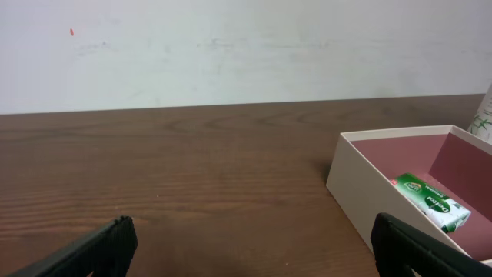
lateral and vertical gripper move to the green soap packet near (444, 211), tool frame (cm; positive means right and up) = 22.9, -13.0
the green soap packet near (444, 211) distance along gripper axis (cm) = 15.0
